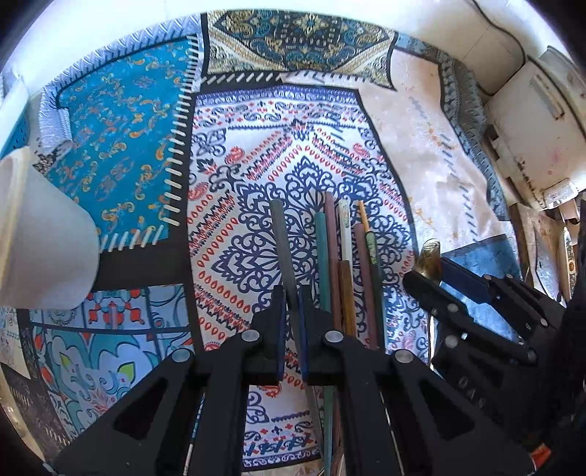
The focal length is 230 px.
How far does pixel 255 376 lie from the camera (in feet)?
0.199

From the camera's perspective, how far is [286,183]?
0.160 metres

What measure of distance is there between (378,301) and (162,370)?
0.138m

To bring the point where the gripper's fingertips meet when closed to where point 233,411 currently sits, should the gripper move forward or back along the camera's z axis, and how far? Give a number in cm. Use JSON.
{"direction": "back", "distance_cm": 8.8}

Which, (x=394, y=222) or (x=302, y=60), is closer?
(x=394, y=222)

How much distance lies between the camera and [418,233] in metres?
0.169

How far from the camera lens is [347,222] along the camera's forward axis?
0.157m

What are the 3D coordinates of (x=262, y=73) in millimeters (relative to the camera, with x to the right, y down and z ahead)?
(-33, -172, 192)

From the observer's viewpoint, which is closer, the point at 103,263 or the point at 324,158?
the point at 103,263

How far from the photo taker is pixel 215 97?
173mm

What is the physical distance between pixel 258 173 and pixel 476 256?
0.754 ft

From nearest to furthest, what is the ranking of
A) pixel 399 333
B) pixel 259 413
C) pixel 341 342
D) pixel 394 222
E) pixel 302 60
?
pixel 341 342 → pixel 259 413 → pixel 399 333 → pixel 394 222 → pixel 302 60

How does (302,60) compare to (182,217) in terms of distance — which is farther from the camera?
(302,60)

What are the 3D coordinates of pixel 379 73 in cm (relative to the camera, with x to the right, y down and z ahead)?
(11.8, -22.2, 23.1)

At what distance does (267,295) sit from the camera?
13.6 centimetres

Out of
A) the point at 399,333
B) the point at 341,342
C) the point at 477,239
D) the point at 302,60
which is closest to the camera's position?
the point at 341,342

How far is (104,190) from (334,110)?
218 mm

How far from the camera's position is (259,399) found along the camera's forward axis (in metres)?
0.116

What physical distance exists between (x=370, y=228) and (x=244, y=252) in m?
0.091

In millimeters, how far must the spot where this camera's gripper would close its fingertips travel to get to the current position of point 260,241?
40

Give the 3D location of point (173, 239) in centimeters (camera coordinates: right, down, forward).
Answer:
(-7.9, 0.2, 13.3)

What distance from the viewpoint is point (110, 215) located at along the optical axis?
5.01 inches

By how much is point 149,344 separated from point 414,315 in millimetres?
193

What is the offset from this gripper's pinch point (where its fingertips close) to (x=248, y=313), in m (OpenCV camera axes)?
(-0.027, 0.013, 0.001)

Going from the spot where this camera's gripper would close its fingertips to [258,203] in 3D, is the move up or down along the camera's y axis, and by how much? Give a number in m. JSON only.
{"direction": "up", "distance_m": 0.057}

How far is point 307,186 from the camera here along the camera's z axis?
162mm

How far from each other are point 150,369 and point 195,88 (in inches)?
9.57
